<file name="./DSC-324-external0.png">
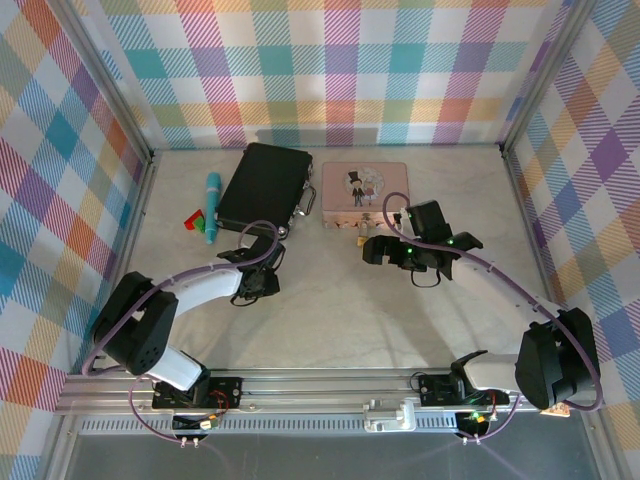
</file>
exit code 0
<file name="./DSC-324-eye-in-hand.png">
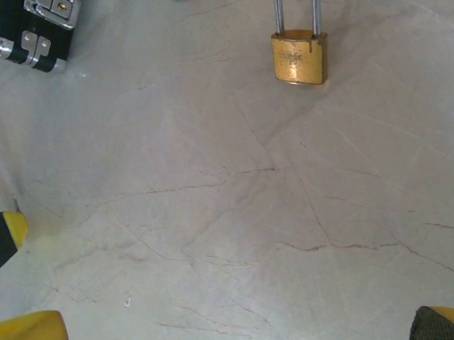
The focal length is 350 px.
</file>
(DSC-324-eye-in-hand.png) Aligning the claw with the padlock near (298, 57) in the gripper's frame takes 3.2 cm to the right and 5.7 cm up.
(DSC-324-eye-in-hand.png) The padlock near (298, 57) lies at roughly 18.7 cm from the camera.
